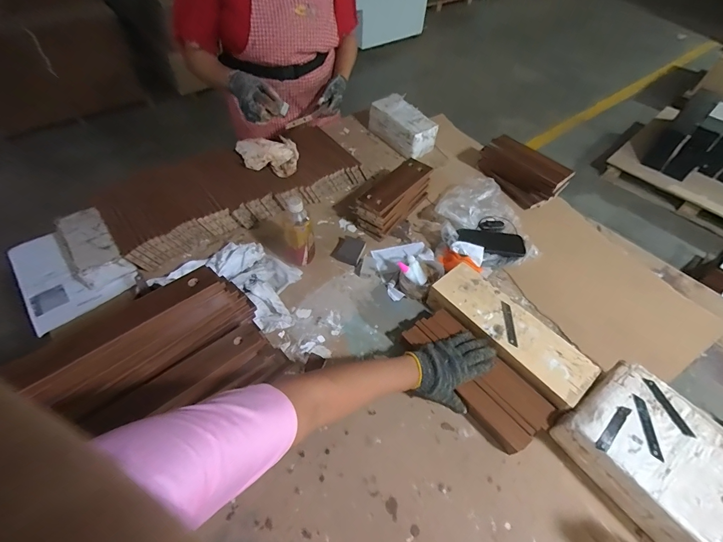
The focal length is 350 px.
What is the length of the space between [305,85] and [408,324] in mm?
795

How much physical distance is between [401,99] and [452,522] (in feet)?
3.704

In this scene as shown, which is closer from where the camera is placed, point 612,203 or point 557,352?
point 557,352

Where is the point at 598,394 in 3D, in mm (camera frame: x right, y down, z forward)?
(415, 216, 607)

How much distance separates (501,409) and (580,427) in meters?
0.125

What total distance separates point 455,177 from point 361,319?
0.602 m

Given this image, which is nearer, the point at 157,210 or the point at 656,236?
the point at 157,210

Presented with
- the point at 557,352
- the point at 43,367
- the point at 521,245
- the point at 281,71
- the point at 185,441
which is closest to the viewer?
the point at 185,441

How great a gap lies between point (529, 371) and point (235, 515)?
1.842 ft

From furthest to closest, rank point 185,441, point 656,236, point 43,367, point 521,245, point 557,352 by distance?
point 656,236 > point 521,245 > point 557,352 > point 43,367 > point 185,441

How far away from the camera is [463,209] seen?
37.00 inches

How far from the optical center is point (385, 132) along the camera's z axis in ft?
3.737

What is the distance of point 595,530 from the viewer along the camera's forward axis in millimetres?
568

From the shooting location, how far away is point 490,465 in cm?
60.8

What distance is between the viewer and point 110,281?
0.791 meters

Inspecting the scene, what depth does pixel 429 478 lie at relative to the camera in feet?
1.953

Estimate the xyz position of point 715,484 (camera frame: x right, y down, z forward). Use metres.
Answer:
(0.535, 0.323, 0.523)

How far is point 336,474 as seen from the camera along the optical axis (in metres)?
0.588

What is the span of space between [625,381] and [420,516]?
430mm

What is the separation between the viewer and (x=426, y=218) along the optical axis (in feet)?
3.227

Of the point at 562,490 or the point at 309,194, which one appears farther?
the point at 309,194

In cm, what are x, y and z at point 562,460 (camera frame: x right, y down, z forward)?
(35.9, 33.7, 61.6)

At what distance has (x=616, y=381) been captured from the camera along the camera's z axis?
61.8 cm
